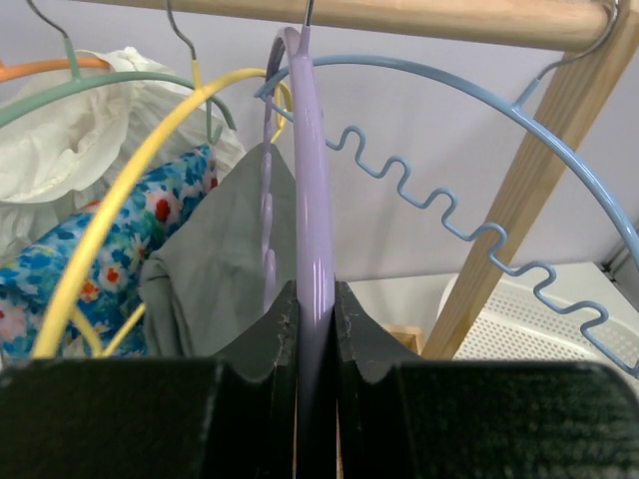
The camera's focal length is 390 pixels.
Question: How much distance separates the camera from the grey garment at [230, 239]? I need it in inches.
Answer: Measured from the camera, the grey garment at [230, 239] is 13.5 inches away.

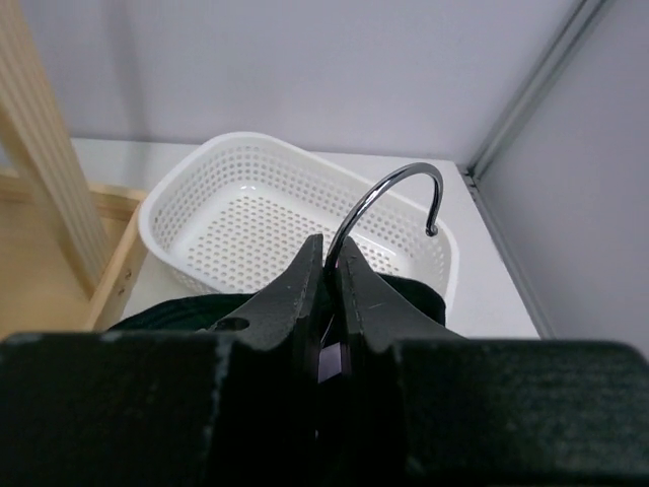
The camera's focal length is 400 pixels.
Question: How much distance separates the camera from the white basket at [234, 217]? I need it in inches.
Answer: Measured from the camera, the white basket at [234, 217] is 20.2 inches away.

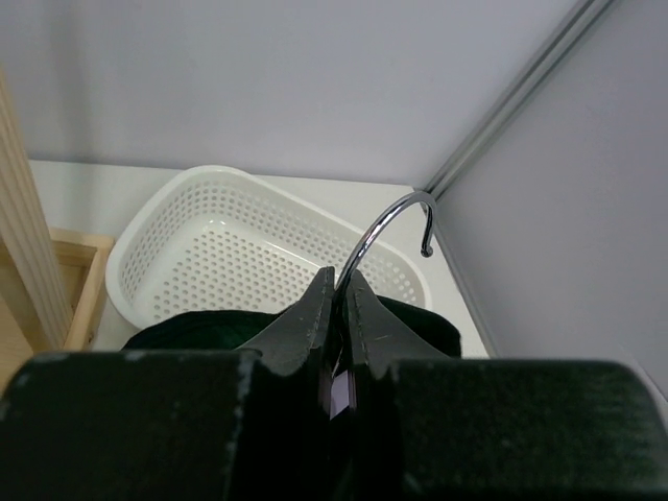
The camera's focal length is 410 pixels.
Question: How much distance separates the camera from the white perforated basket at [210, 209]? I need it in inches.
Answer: Measured from the camera, the white perforated basket at [210, 209] is 19.6 inches away.

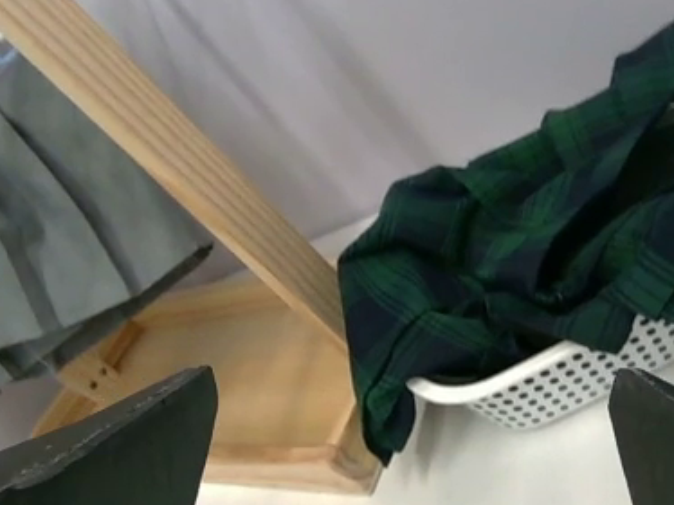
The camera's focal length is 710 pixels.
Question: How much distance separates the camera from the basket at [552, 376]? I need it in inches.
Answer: Measured from the camera, the basket at [552, 376] is 17.2 inches away.

